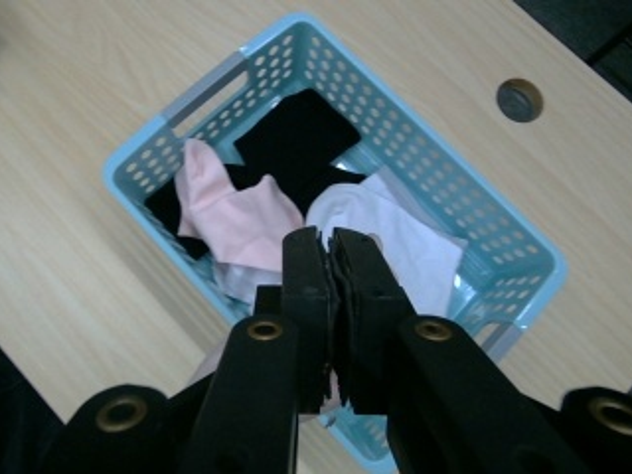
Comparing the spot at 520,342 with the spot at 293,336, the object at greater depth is the spot at 520,342.
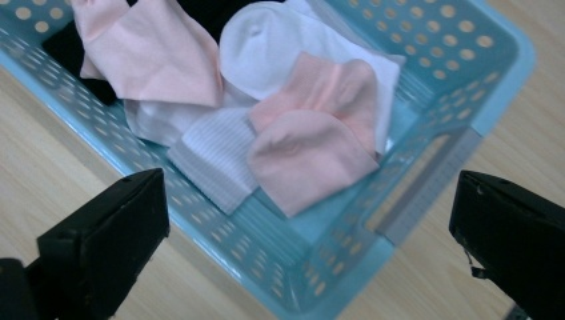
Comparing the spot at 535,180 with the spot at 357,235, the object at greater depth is the spot at 535,180.
